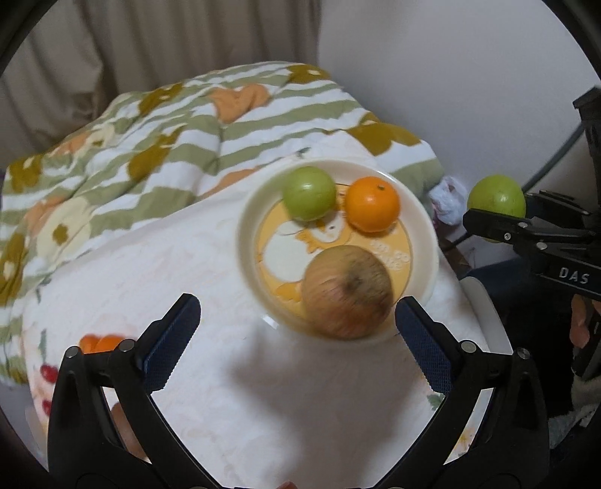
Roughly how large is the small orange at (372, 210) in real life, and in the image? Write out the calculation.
Real size ≈ 5.5 cm
Edges: (372, 176), (372, 233)
Size in the image = 233 - 176 = 57 px
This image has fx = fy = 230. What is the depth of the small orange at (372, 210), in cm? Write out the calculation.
Distance from the camera = focal length · real size / size in the image = 230 · 5.5 / 57 = 22.2 cm
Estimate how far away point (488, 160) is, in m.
0.470
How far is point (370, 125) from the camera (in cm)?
48.9
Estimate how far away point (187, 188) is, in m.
0.455
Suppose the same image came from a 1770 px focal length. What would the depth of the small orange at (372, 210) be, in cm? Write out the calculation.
Distance from the camera = focal length · real size / size in the image = 1770 · 5.5 / 57 = 170.8 cm
